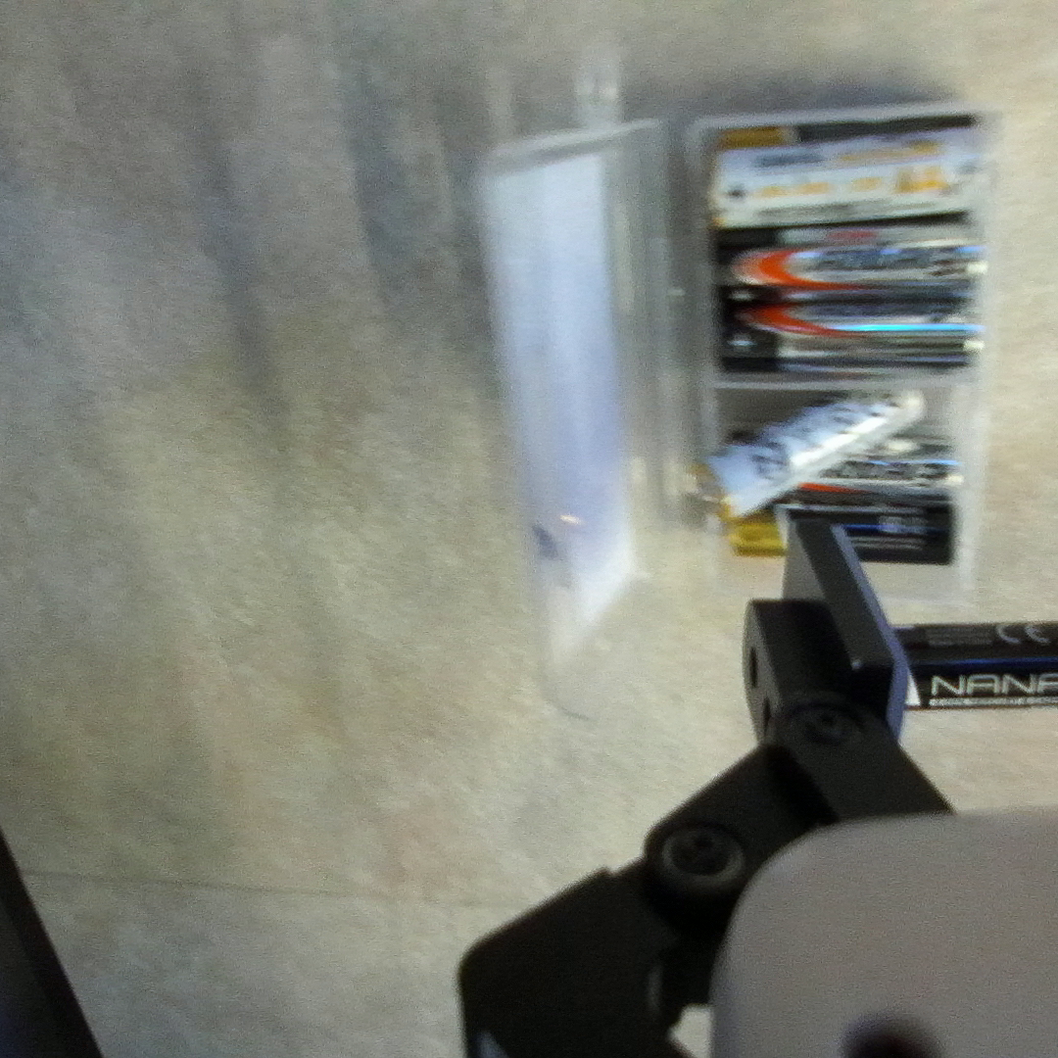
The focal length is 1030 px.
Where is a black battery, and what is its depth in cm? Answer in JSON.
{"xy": [1023, 662], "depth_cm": 15.2}
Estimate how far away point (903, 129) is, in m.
0.186
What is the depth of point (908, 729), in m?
0.261
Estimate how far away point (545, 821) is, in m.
0.304
